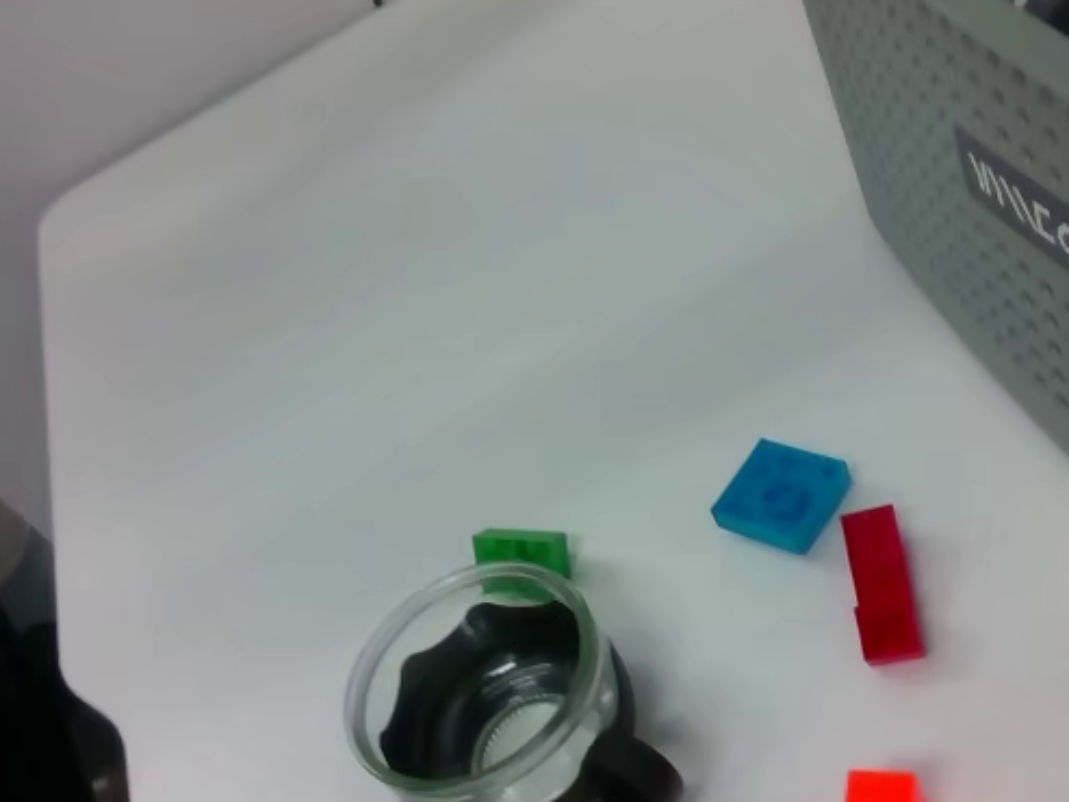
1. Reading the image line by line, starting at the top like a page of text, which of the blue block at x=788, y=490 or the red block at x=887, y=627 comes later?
the red block
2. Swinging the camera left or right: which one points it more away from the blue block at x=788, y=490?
left
